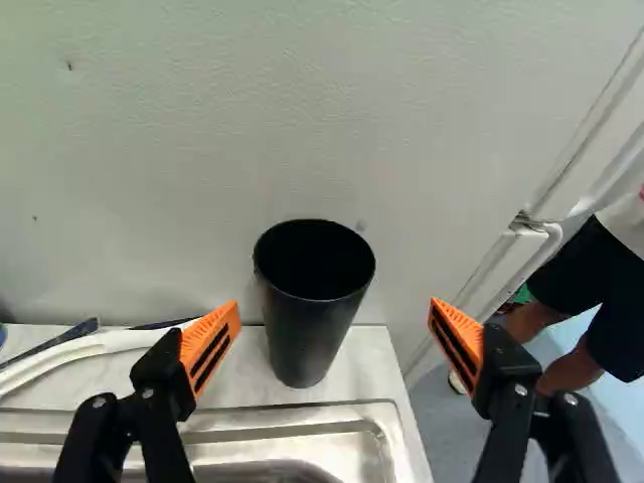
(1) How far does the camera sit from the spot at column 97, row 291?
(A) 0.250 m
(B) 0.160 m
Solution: A
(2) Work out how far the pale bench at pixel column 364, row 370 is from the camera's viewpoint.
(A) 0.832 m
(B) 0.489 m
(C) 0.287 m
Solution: C
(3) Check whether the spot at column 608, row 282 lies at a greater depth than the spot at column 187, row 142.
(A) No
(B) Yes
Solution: B
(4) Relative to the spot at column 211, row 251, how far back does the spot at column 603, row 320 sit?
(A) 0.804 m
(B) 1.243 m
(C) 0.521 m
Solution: C
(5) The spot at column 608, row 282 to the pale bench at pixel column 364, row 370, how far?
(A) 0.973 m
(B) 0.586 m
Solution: A
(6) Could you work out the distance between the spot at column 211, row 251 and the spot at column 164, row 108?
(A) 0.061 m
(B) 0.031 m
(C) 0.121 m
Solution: C
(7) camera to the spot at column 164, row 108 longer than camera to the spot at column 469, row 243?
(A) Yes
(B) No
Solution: B
